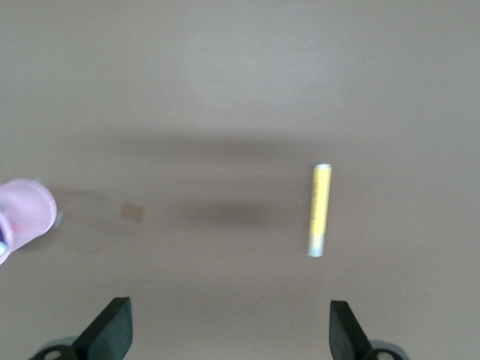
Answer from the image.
Measure the sideways offset of the pink holder at pixel [20, 205] from the jaws. Give it in millimeters.
Left: 267mm.

Forward distance along the approach axis, fingertips to the pink holder at pixel [20, 205] (millimeters)?
238mm.

